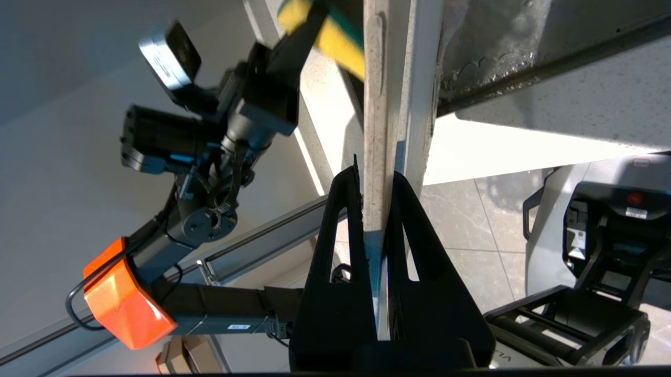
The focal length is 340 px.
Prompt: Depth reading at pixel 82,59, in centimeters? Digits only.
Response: 56.0

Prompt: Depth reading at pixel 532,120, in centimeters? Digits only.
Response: 39.3

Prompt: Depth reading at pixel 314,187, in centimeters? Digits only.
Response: 78.4

